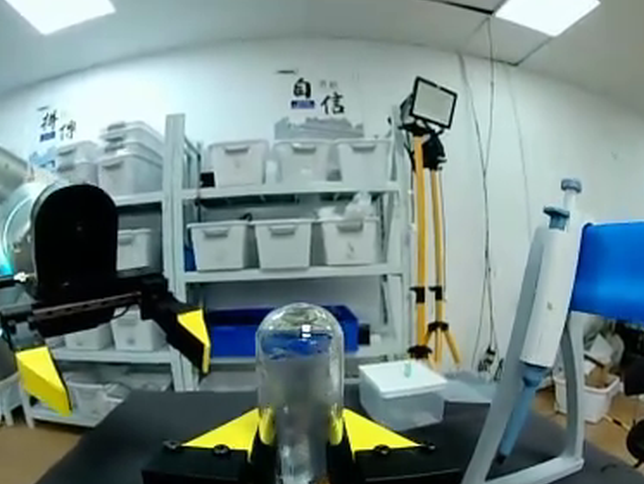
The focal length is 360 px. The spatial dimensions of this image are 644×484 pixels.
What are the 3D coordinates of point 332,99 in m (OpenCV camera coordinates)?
(0.079, -0.997, 2.409)

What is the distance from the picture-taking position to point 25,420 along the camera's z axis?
5.242ft

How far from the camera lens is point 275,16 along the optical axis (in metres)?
2.14

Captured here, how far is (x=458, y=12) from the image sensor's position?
6.686 ft

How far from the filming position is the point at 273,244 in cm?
170.5

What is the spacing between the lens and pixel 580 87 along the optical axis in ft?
8.91

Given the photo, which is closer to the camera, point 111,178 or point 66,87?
point 111,178

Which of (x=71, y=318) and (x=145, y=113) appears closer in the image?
(x=71, y=318)

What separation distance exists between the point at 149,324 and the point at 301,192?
3.415 feet

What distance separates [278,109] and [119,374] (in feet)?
6.59

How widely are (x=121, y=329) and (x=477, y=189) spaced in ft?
8.14

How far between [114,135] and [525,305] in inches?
80.80

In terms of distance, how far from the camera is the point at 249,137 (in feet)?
7.65

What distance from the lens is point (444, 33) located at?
2316 mm

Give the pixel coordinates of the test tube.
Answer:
[301,363]

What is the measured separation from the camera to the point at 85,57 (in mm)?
2126

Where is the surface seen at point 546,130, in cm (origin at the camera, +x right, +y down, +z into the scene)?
(193.8, -101.1, 262.2)

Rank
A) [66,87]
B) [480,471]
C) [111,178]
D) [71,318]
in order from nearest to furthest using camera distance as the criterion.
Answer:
[71,318] < [480,471] < [111,178] < [66,87]
